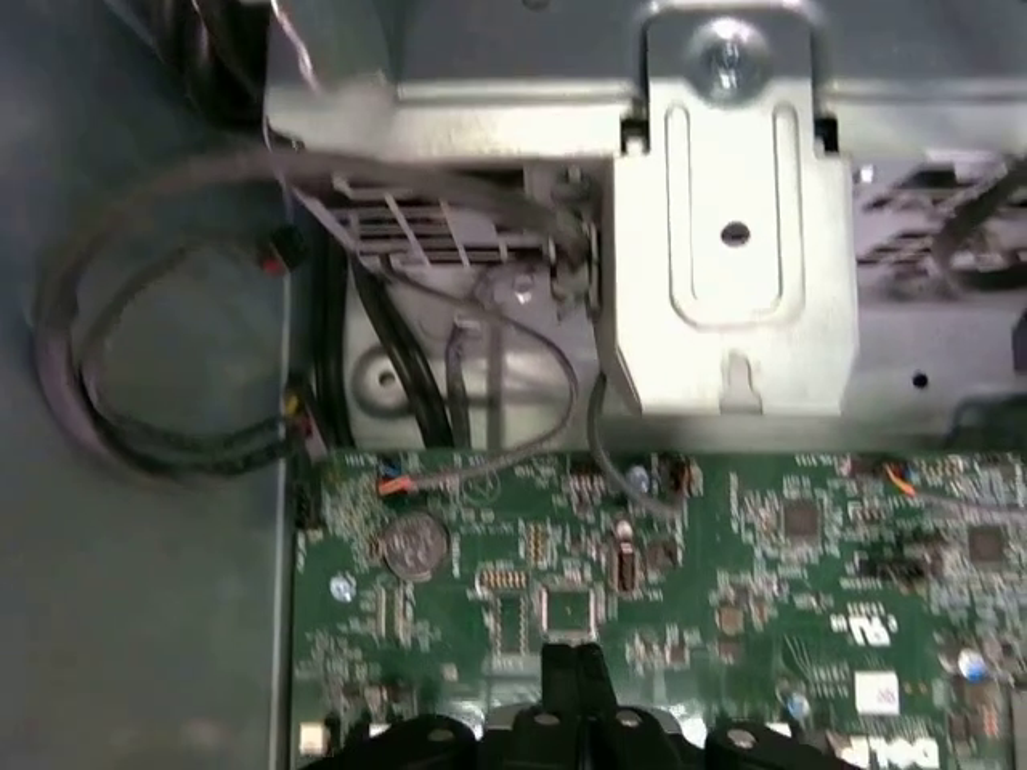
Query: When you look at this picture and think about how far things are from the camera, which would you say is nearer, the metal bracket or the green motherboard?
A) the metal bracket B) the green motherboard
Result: A) the metal bracket
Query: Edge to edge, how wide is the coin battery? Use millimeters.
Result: 20 millimetres.
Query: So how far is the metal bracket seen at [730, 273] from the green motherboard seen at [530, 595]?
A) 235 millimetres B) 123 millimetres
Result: B) 123 millimetres
